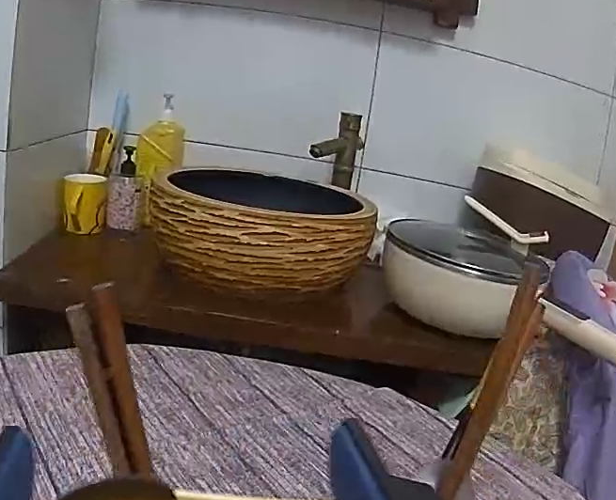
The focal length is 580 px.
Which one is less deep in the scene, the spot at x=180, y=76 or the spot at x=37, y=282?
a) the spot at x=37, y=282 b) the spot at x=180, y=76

a)

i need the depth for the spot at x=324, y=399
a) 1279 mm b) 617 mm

b)

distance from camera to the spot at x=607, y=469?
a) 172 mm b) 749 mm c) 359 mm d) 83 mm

b)

